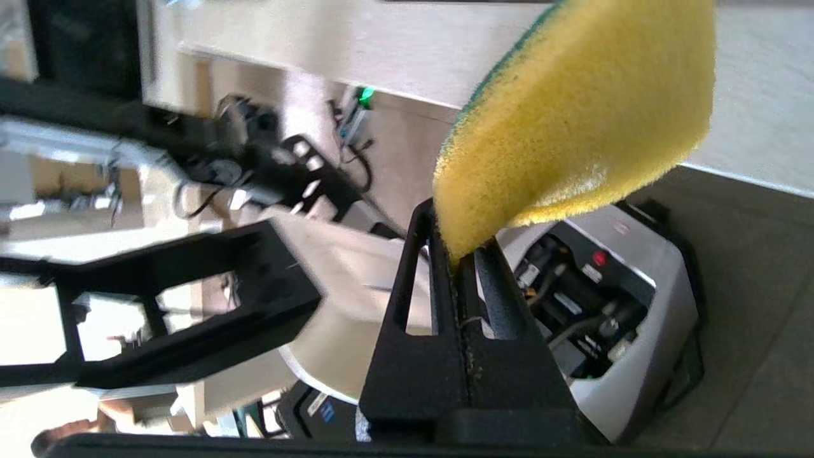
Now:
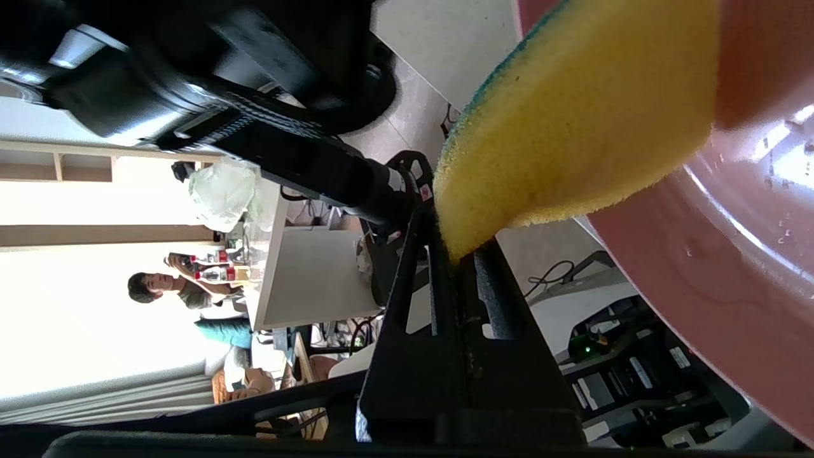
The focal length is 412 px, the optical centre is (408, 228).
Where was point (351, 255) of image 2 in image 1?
hidden
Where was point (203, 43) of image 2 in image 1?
out of view
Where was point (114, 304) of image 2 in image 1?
out of view
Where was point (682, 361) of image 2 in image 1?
[595, 275]
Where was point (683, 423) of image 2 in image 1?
[620, 338]
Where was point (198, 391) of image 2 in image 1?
out of view
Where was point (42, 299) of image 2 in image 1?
out of view
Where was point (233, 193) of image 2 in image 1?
hidden
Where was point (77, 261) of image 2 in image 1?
out of view
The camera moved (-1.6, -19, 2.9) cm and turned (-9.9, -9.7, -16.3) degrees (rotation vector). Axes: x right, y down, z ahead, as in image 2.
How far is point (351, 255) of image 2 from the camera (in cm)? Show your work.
In image 1: hidden, so can't triangulate
Estimated depth ≈ 235.2 cm
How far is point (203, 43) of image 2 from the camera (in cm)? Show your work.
In image 1: out of view, so can't triangulate
Estimated depth ≈ 14.2 cm
